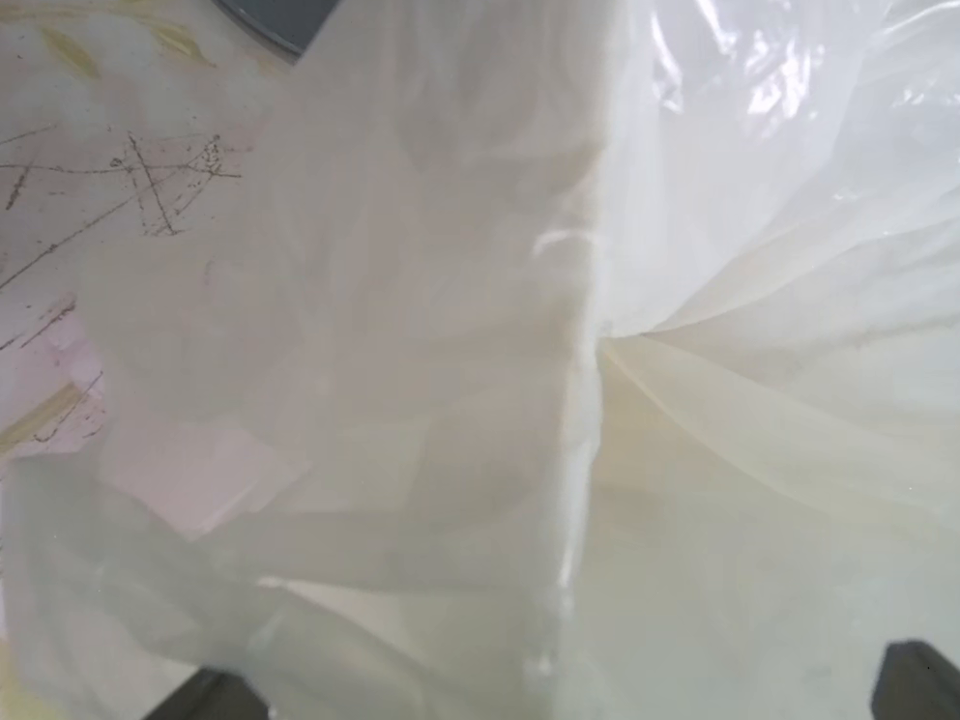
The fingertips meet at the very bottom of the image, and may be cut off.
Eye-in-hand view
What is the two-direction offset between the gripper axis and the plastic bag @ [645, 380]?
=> 0.03 m to the right, 0.07 m down
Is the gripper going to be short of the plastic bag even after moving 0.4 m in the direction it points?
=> no
